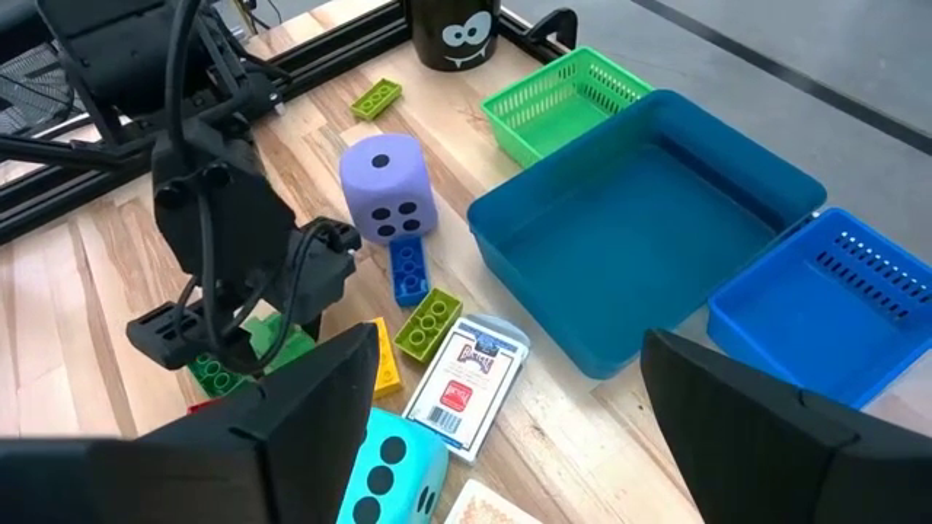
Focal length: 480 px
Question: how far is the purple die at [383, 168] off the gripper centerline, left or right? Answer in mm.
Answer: 87 millimeters left

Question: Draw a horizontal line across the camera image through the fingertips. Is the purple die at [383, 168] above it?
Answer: yes

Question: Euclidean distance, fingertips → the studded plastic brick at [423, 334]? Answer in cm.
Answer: 30.4 centimeters

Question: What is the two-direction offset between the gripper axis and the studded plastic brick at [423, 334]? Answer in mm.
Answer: 49 millimeters left, 144 millimeters down

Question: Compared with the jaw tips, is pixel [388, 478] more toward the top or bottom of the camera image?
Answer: bottom

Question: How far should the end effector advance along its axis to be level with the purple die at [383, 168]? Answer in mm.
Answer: 339 millimeters

